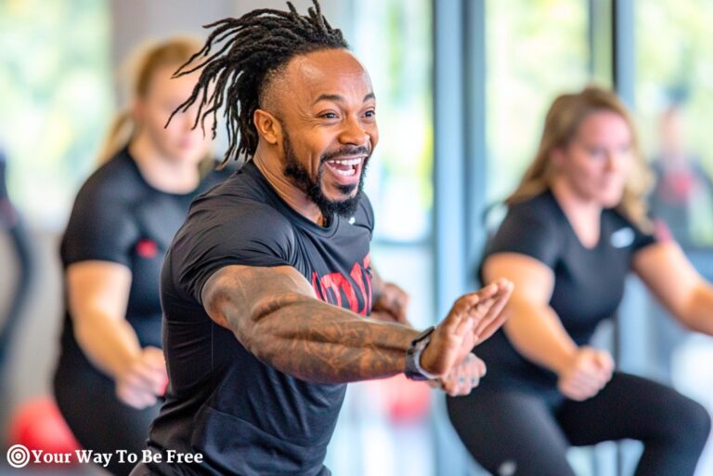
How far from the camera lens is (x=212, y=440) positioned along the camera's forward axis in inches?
131

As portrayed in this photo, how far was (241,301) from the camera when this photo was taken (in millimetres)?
2855

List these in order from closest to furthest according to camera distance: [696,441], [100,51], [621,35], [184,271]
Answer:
[184,271] < [696,441] < [621,35] < [100,51]

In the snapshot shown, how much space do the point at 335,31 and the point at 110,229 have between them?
5.00 feet

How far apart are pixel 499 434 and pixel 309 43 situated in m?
1.68

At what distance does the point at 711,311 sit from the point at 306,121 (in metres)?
2.37

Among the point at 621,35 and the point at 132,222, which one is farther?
the point at 621,35

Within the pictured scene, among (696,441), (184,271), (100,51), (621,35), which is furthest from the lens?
(100,51)

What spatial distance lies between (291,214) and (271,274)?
56 cm

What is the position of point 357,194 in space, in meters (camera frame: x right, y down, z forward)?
(0.00, -0.07, 3.63)

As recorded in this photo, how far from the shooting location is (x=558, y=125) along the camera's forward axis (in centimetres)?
575

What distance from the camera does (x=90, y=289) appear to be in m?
5.22

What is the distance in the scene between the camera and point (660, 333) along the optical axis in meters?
7.54

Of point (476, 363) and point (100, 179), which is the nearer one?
point (476, 363)

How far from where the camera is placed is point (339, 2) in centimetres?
812

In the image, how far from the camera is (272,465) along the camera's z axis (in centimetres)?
342

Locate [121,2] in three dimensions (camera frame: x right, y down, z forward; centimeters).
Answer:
(-98, -98, 890)

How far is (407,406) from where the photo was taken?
8.94 metres

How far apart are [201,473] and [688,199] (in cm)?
431

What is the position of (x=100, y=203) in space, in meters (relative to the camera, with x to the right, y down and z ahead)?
(-0.63, -0.09, 5.23)

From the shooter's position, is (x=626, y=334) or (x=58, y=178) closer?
(x=626, y=334)

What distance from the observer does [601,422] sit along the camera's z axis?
5.22 meters

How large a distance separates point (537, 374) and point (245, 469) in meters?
1.99
